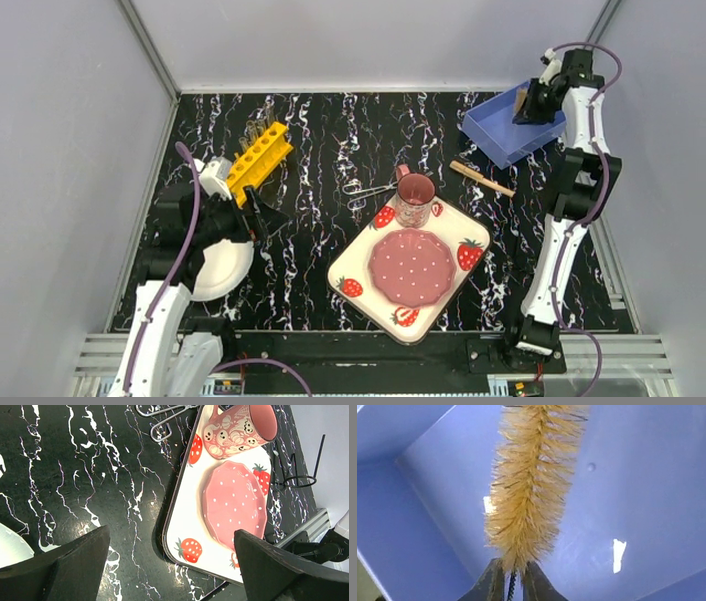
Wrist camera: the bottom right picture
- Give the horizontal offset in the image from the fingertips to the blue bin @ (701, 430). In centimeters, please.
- I'd say 9.3 cm right.
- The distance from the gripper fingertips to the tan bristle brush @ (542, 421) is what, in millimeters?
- Around 63 mm, I'd say.
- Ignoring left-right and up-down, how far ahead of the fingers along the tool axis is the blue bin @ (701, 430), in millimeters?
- About 68 mm.
